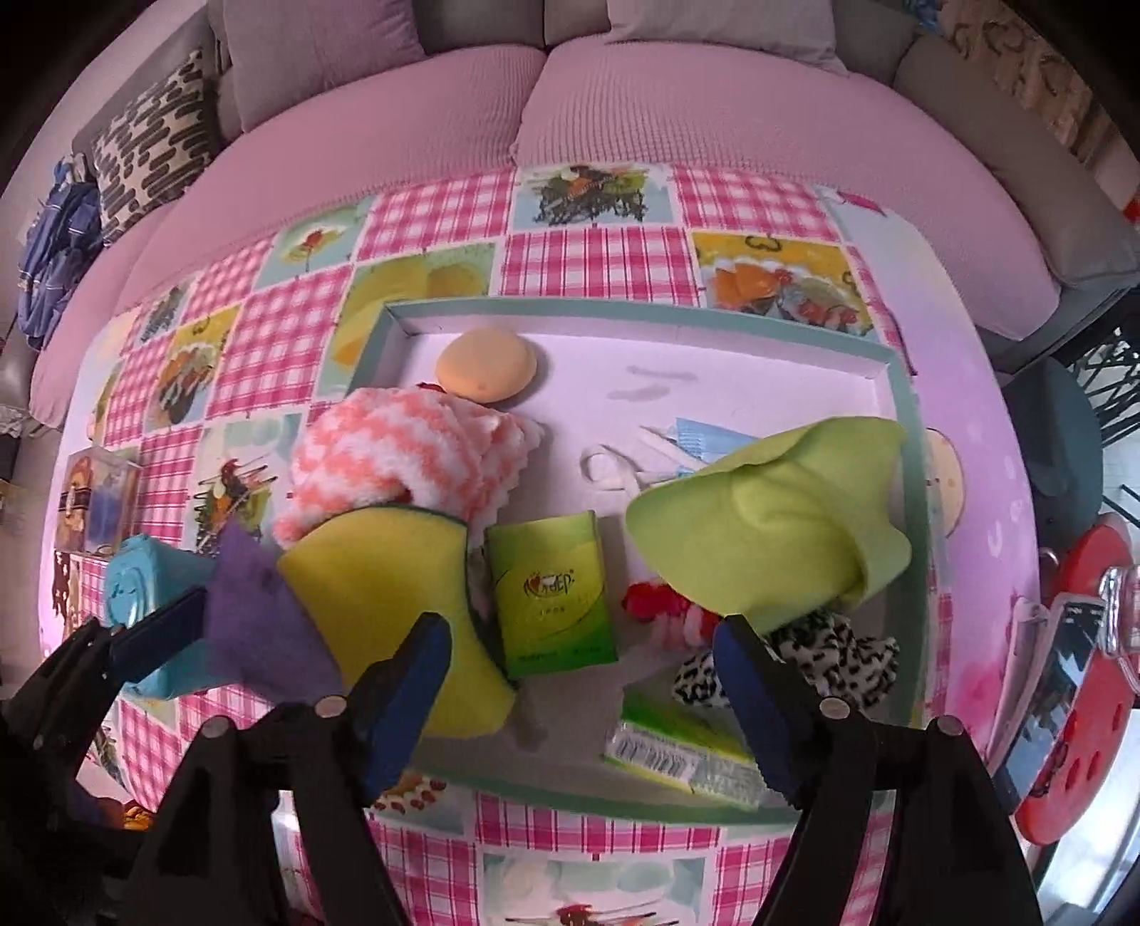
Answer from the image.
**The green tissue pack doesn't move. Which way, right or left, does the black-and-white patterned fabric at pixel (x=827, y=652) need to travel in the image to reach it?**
Left.

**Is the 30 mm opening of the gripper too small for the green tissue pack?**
Yep.

